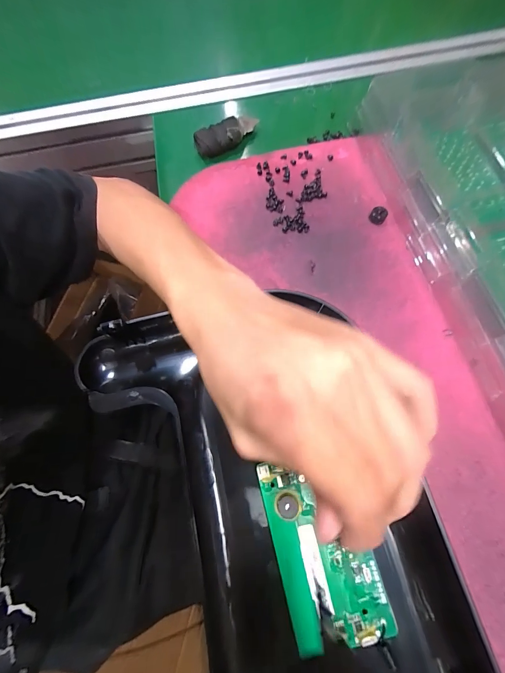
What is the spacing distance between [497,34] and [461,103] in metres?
0.204

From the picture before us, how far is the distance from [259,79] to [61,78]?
0.905 metres

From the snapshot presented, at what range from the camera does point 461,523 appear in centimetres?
22.0

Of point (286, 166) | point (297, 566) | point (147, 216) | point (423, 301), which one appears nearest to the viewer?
point (297, 566)

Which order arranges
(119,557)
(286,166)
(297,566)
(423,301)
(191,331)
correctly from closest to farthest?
(191,331) < (297,566) < (423,301) < (286,166) < (119,557)

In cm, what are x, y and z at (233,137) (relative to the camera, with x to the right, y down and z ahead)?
(-2.2, -21.6, 31.1)

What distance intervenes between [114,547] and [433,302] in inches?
16.62

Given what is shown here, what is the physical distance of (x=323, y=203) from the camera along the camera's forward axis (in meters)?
0.291

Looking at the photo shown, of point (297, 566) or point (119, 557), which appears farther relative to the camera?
point (119, 557)

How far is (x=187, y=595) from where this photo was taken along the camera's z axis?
0.422 meters

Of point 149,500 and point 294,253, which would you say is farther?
point 149,500

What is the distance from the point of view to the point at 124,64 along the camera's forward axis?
932 millimetres

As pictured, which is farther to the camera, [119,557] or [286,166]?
[119,557]

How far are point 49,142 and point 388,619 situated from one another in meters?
0.554

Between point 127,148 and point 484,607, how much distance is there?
543 millimetres

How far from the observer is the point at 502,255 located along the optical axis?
0.245 meters

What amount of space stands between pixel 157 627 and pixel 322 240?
26.43 inches

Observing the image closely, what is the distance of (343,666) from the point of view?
219 millimetres

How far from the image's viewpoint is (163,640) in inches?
20.63

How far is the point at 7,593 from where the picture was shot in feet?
0.868

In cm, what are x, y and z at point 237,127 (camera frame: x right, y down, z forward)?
(-1.7, -22.6, 30.9)

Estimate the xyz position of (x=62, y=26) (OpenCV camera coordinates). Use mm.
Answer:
(-524, -859, 766)

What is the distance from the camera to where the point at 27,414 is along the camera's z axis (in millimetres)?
303
